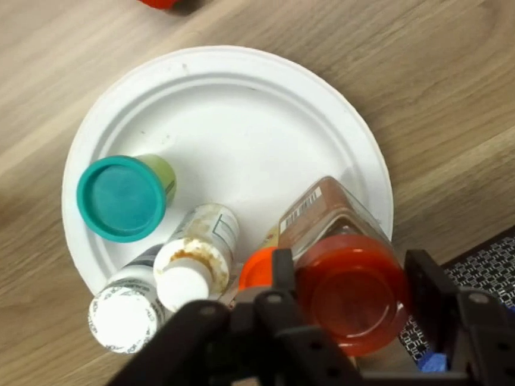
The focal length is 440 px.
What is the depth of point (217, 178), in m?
0.300
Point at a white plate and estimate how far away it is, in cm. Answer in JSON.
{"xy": [254, 129], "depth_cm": 28.8}
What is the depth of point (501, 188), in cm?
29.3
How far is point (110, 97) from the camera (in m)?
0.268
